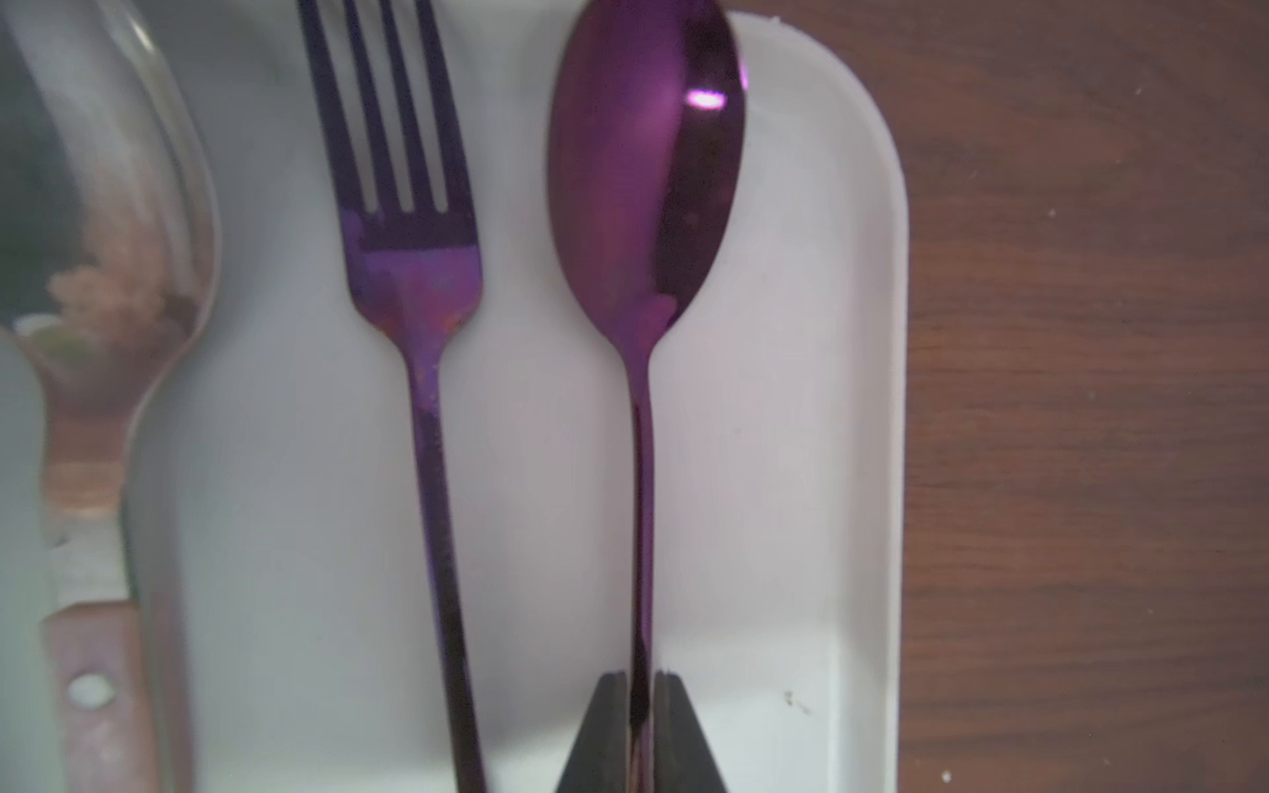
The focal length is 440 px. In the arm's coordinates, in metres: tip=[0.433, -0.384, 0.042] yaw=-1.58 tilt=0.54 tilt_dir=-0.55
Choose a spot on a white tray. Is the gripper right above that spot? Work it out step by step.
White tray: pixel (791, 480)
Going straight down, the gripper lands at: (631, 668)
Offset right in the image ~ 0.039 m
Offset up in the image ~ 0.037 m
Image right, in the arm's axes = (cos(yaw), sin(yaw)) = (cos(-1.58), sin(-1.58)) = (-0.009, -1.000)
Image up, in the arm's axes = (-sin(yaw), cos(yaw)) = (1.000, -0.009)
Move = offset right * image right + offset up * image up = 0.039 * (-0.009, -1.000) + 0.037 * (1.000, -0.009) = (0.037, -0.039) m
Target = tip + move = (0.433, -0.384) + (0.037, -0.039) = (0.470, -0.423) m
Distance to move = sqrt(0.037**2 + (-0.039)**2) = 0.054 m
Lined up (within 0.02 m)? 0.054 >= 0.02, so no
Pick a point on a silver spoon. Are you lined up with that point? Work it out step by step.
Silver spoon: pixel (117, 239)
Going straight down, the gripper lands at: (631, 668)
Offset right in the image ~ -0.083 m
Offset up in the image ~ 0.078 m
Image right, in the arm's axes = (cos(yaw), sin(yaw)) = (cos(-1.58), sin(-1.58)) = (-0.009, -1.000)
Image up, in the arm's axes = (-sin(yaw), cos(yaw)) = (1.000, -0.009)
Move = offset right * image right + offset up * image up = -0.083 * (-0.009, -1.000) + 0.078 * (1.000, -0.009) = (0.079, 0.082) m
Target = tip + move = (0.433, -0.384) + (0.079, 0.082) = (0.512, -0.302) m
Distance to move = sqrt(0.079**2 + 0.082**2) = 0.114 m
Lined up (within 0.02 m)? 0.114 >= 0.02, so no
